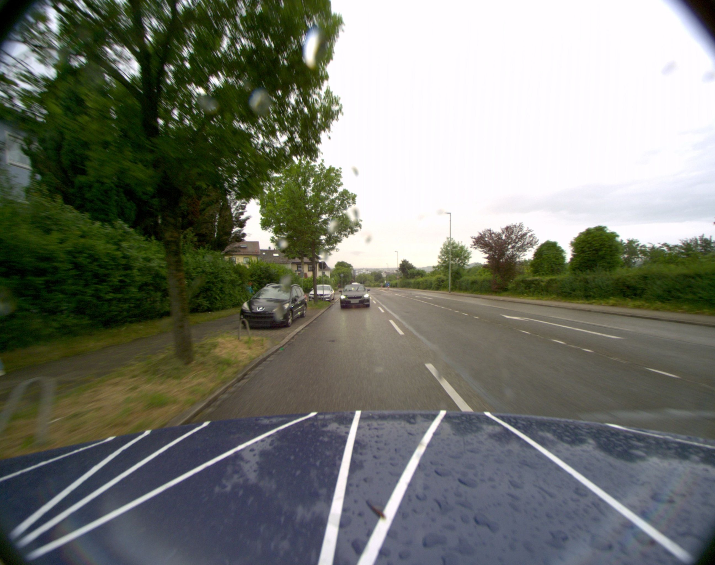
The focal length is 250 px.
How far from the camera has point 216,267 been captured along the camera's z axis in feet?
39.4

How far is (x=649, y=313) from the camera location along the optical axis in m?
10.9

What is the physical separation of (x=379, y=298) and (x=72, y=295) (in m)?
20.5

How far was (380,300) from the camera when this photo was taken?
21.6m

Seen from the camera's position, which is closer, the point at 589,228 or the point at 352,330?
the point at 352,330

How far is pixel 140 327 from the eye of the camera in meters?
8.50

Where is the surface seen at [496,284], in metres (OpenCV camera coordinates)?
(13.30, -0.07, 24.22)

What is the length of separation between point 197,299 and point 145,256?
3760 mm

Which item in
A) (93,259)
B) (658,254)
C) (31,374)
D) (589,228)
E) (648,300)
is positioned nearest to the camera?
(31,374)

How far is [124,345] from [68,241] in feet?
9.28

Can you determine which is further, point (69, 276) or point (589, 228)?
point (589, 228)

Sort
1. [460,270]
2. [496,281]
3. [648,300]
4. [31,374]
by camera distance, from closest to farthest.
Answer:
[31,374], [648,300], [496,281], [460,270]

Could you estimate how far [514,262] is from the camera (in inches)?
996

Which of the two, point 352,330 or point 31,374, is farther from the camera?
point 352,330

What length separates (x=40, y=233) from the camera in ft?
19.7

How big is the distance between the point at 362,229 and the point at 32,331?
47.5 feet

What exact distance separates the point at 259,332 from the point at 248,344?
7.38ft

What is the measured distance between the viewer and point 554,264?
793 inches

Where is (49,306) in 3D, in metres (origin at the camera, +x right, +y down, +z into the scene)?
(-6.82, 0.46, 5.53)

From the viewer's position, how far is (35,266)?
5.38 m

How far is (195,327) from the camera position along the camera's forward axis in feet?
30.4

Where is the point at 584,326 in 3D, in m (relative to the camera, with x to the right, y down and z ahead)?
(7.66, 1.40, 8.51)

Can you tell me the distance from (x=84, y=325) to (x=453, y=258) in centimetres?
3421
